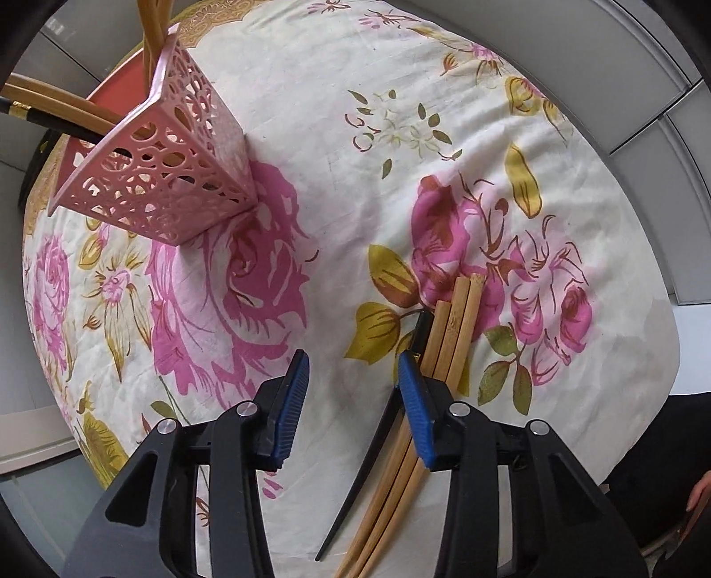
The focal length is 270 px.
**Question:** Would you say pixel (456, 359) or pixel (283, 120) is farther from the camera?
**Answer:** Pixel (283, 120).

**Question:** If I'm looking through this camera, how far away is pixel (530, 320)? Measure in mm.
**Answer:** 132 mm.

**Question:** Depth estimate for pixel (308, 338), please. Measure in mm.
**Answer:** 143 mm.

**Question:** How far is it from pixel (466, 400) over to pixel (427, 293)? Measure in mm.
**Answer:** 63 mm.

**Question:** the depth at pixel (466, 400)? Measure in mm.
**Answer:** 132 mm.

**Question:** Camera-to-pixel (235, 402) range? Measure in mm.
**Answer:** 143 mm.

